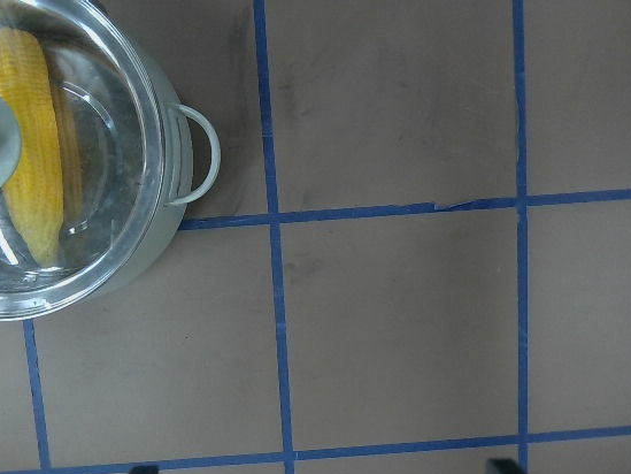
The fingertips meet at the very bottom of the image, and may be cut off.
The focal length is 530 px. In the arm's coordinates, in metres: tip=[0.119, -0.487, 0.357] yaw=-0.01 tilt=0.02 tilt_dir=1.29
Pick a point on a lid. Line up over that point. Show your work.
Lid: at (104, 207)
Where the gripper would land: (290, 308)
Error right in the image ≈ -0.149 m
Error up in the image ≈ 0.096 m
Image right, in the arm's axes = (cos(yaw), sin(yaw)) = (cos(-0.01), sin(-0.01)) = (1.000, -0.010)
Image up, in the arm's axes = (-sin(yaw), cos(yaw)) = (0.010, 1.000)
Move = error right × image right + error up × image up = -0.149 × (1.000, -0.010) + 0.096 × (0.010, 1.000) = (-0.148, 0.097) m
New position = tip + move = (0.119, -0.487) + (-0.148, 0.097) = (-0.029, -0.390) m
Length of the move = √((-0.148)² + 0.097²) = 0.177 m
Lined up before moving (within 0.02 m)? 0.177 ≥ 0.02, so no
